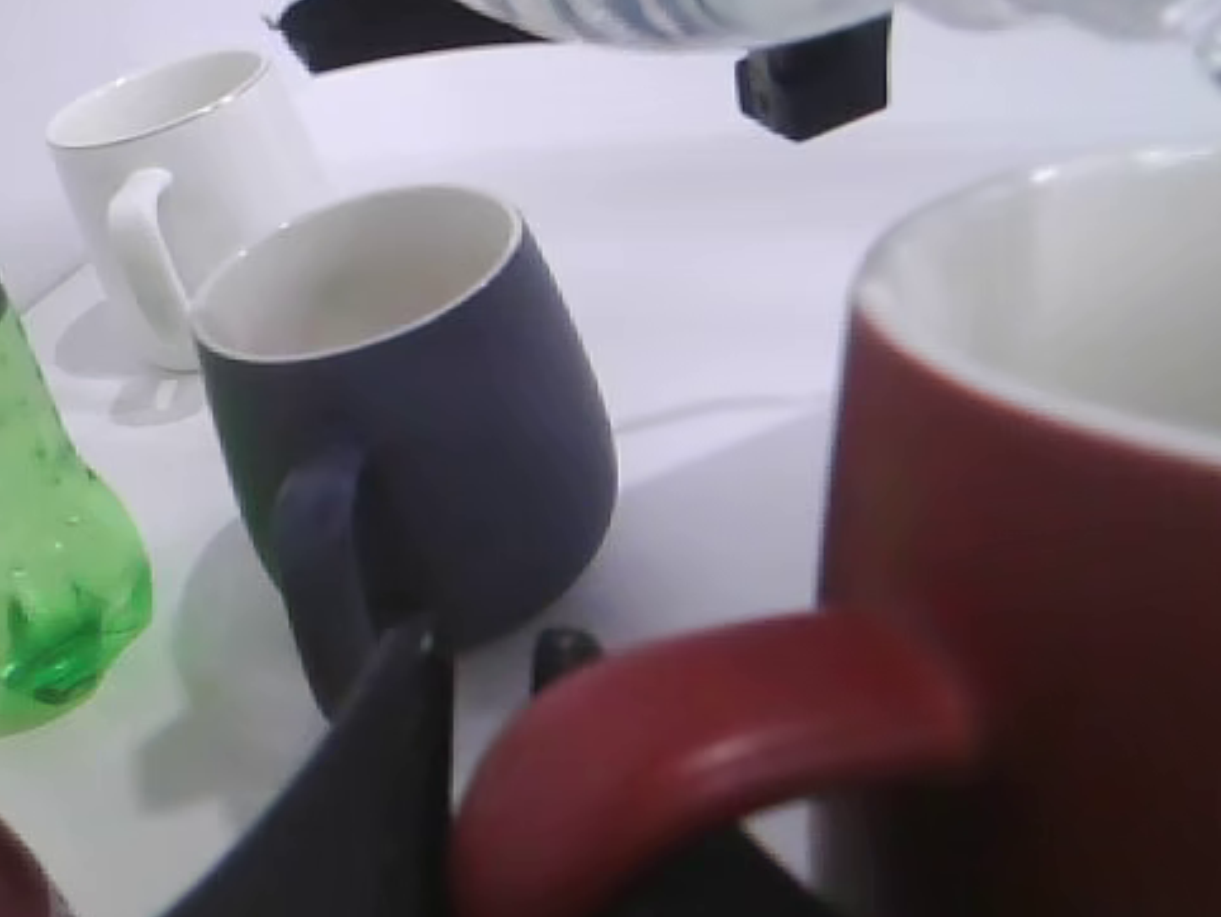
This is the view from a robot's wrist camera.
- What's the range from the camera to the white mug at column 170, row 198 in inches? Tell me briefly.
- About 15.9 inches from the camera.
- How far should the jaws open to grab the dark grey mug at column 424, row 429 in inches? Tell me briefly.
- 3.3 inches, roughly.
